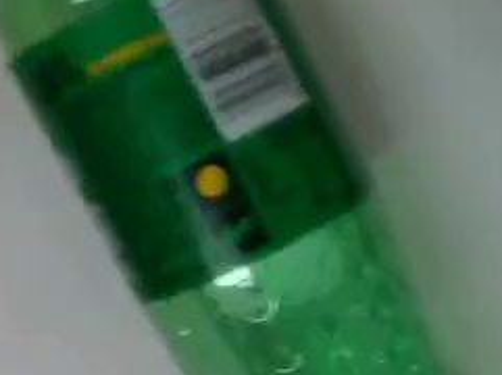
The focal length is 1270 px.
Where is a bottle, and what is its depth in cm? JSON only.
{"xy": [198, 155], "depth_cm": 26.8}
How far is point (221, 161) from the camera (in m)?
0.269
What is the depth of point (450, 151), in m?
0.326
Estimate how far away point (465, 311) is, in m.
0.331
